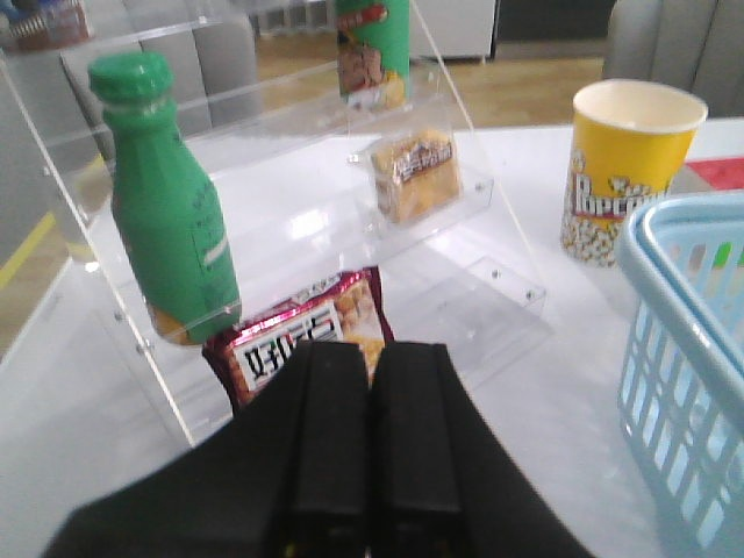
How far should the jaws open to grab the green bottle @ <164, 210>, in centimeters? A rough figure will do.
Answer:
6 cm
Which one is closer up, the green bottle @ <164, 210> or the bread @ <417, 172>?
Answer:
The green bottle
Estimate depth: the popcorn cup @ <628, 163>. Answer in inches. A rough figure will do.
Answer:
21 in
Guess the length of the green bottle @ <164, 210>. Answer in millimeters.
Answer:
190 mm
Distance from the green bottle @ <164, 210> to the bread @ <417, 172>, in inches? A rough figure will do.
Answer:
9 in
